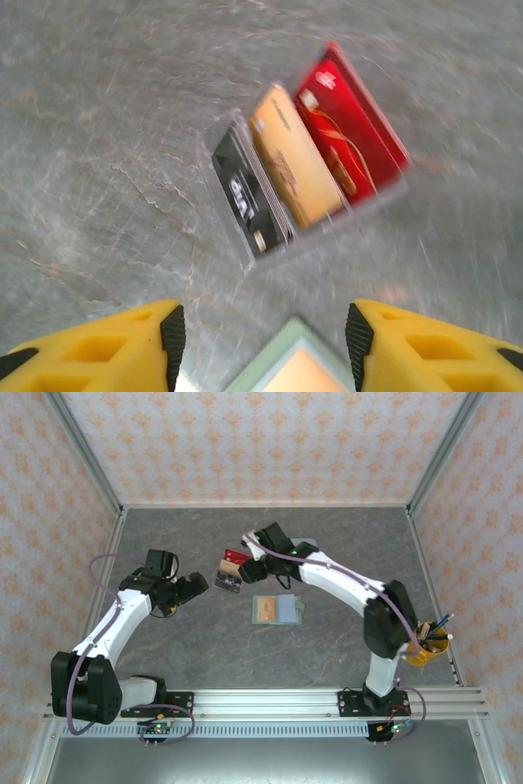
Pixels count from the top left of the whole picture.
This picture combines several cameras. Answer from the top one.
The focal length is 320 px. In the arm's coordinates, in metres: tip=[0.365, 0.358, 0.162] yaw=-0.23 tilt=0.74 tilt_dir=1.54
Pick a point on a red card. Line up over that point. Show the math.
Red card: pixel (351, 135)
Spot straight below the gripper: (300, 294)
Offset right in the image ≈ 0.038 m
Offset up in the image ≈ 0.094 m
Image right, in the arm's axes = (cos(yaw), sin(yaw)) = (cos(-0.23), sin(-0.23)) = (0.974, -0.228)
Image up, in the arm's axes = (-sin(yaw), cos(yaw)) = (0.228, 0.974)
Move = offset right × image right + offset up × image up = 0.038 × (0.974, -0.228) + 0.094 × (0.228, 0.974) = (0.058, 0.083) m
New position = tip + move = (0.365, 0.358) + (0.058, 0.083) = (0.423, 0.441) m
Length of the move = √(0.058² + 0.083²) = 0.101 m
Already lined up (within 0.02 m)? 0.101 ≥ 0.02, so no
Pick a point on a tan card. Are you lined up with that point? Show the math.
Tan card: pixel (294, 168)
Spot straight below the gripper: (300, 294)
Offset right in the image ≈ 0.002 m
Offset up in the image ≈ 0.080 m
Image right, in the arm's axes = (cos(yaw), sin(yaw)) = (cos(-0.23), sin(-0.23)) = (0.974, -0.228)
Image up, in the arm's axes = (-sin(yaw), cos(yaw)) = (0.228, 0.974)
Move = offset right × image right + offset up × image up = 0.002 × (0.974, -0.228) + 0.080 × (0.228, 0.974) = (0.020, 0.077) m
New position = tip + move = (0.365, 0.358) + (0.020, 0.077) = (0.385, 0.435) m
Length of the move = √(0.020² + 0.077²) = 0.080 m
Lined up (within 0.02 m)? 0.080 ≥ 0.02, so no
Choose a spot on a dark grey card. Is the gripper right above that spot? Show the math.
Dark grey card: pixel (245, 204)
Spot straight below the gripper: (300, 294)
Offset right in the image ≈ -0.034 m
Offset up in the image ≈ 0.060 m
Image right, in the arm's axes = (cos(yaw), sin(yaw)) = (cos(-0.23), sin(-0.23)) = (0.974, -0.228)
Image up, in the arm's axes = (-sin(yaw), cos(yaw)) = (0.228, 0.974)
Move = offset right × image right + offset up × image up = -0.034 × (0.974, -0.228) + 0.060 × (0.228, 0.974) = (-0.019, 0.066) m
New position = tip + move = (0.365, 0.358) + (-0.019, 0.066) = (0.346, 0.424) m
Length of the move = √((-0.019)² + 0.066²) = 0.069 m
Lined up (within 0.02 m)? 0.069 ≥ 0.02, so no
